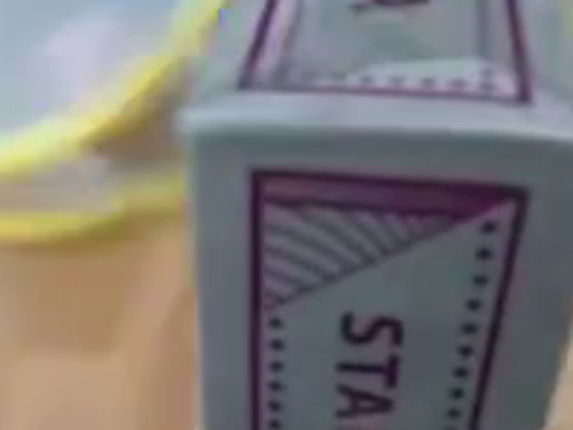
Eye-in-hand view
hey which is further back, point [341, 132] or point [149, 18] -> point [149, 18]
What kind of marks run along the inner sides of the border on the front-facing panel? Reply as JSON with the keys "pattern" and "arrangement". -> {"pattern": "dots", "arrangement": "lines"}
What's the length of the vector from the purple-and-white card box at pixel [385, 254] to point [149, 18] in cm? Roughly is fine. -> 29
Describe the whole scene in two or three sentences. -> A pale box with purple printed borders and sideways lettering fills much of the view, seen close up and a little blurry. To its left is something with curved yellow edges, out of focus. The surface or background at the lower left is a blurry tan-orange.
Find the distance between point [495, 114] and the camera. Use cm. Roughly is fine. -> 5
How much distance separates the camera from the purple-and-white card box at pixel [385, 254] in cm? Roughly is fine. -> 5
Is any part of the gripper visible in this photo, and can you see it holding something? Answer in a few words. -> No gripper clearly visible.
